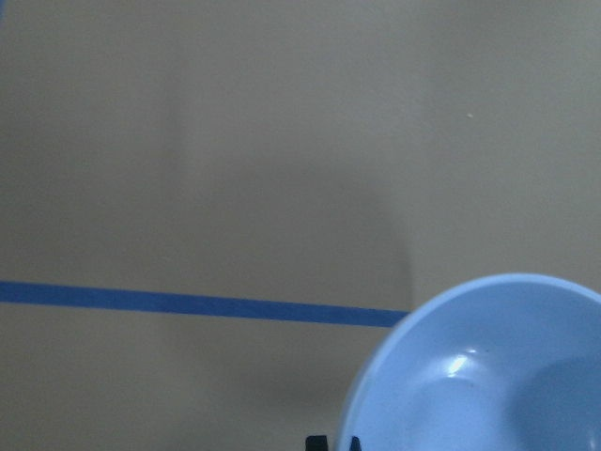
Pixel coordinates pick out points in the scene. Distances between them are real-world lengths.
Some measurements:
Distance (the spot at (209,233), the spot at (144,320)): 5.5 cm
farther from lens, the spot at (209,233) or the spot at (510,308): the spot at (209,233)
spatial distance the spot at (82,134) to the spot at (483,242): 23.6 cm
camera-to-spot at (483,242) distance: 27.2 cm
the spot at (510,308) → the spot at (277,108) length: 15.5 cm
